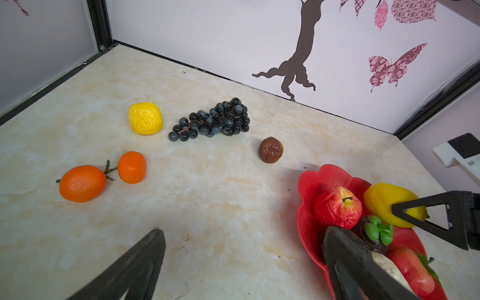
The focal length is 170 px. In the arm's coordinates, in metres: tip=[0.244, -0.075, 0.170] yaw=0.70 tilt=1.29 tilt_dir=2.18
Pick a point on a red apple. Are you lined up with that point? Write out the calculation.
Red apple: at (337, 206)
Spot straight below the gripper: (201, 287)
Offset right in the picture ~ 0.195 m
Offset up in the picture ~ 0.096 m
Picture right, in the arm's axes = (cos(yaw), sin(yaw)) = (cos(0.70), sin(0.70)) = (0.765, 0.644)
Picture up, in the arm's axes = (-sin(yaw), cos(yaw)) = (-0.644, 0.765)
Move = offset right * picture right + offset up * picture up = 0.195 * (0.765, 0.644) + 0.096 * (-0.644, 0.765) = (0.087, 0.199) m
Target = tip + move = (0.244, -0.075) + (0.087, 0.199) = (0.331, 0.124) m
Length of the move = sqrt(0.087**2 + 0.199**2) = 0.217 m
Lined up (within 0.02 m)? 0.217 >= 0.02, so no
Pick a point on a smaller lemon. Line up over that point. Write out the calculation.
Smaller lemon: at (145, 121)
Spot straight below the gripper: (201, 287)
Offset right in the picture ~ -0.134 m
Offset up in the picture ~ 0.198 m
Picture right, in the arm's axes = (cos(yaw), sin(yaw)) = (cos(0.70), sin(0.70)) = (0.765, 0.644)
Picture up, in the arm's axes = (-sin(yaw), cos(yaw)) = (-0.644, 0.765)
Move = offset right * picture right + offset up * picture up = -0.134 * (0.765, 0.644) + 0.198 * (-0.644, 0.765) = (-0.230, 0.065) m
Target = tip + move = (0.244, -0.075) + (-0.230, 0.065) = (0.014, -0.010) m
Length of the move = sqrt((-0.230)**2 + 0.065**2) = 0.239 m
Lined up already (within 0.02 m)? 0.239 >= 0.02, so no
